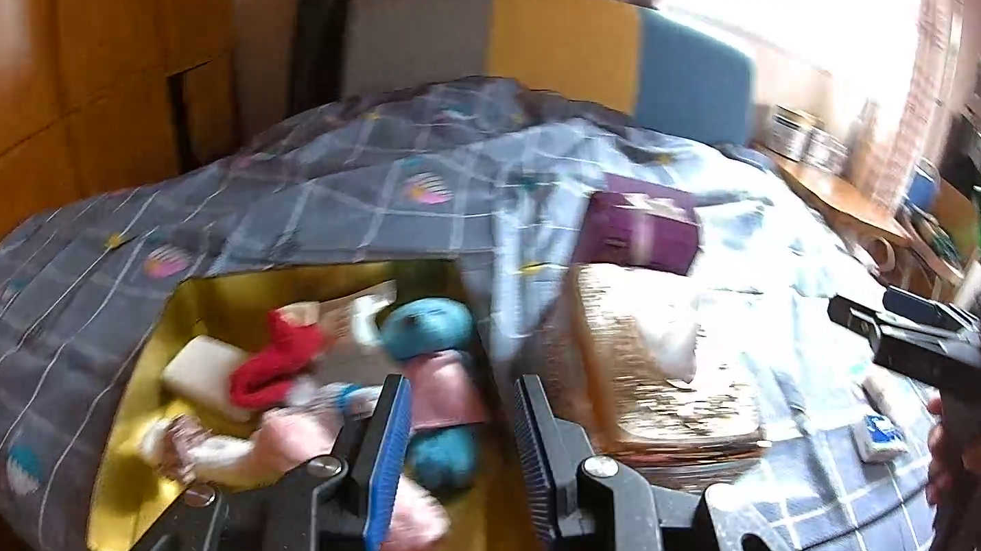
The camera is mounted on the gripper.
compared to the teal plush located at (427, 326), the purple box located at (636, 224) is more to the right in this shot.
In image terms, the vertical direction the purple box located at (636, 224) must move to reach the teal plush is down.
